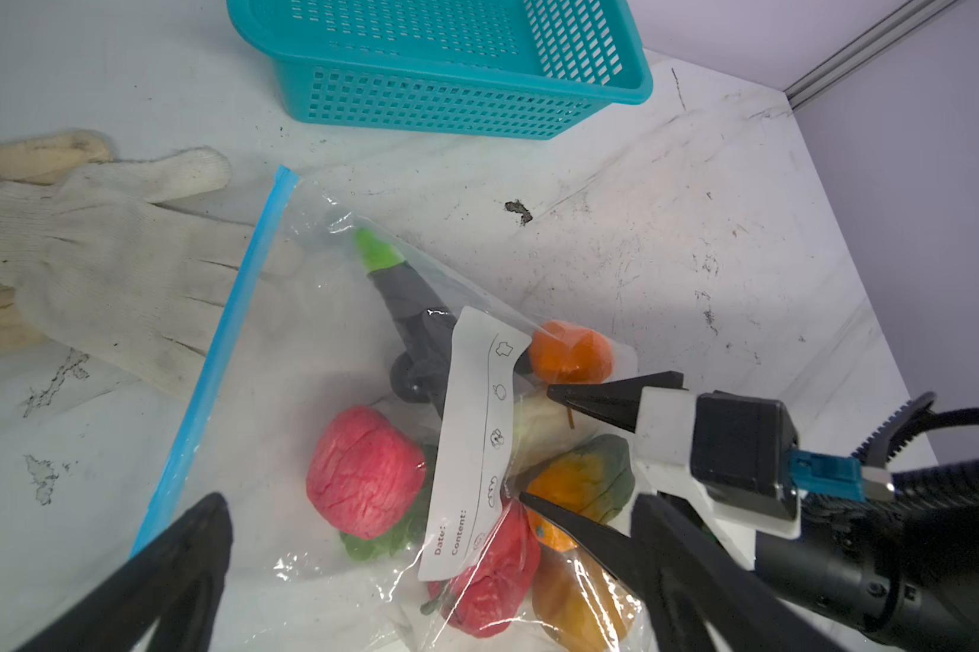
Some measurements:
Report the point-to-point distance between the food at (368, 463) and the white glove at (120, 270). 19.7 cm.
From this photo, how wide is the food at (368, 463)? 6.3 cm.
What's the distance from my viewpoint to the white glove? 25.7 cm.
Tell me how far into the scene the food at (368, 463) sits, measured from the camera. 22.5 cm.
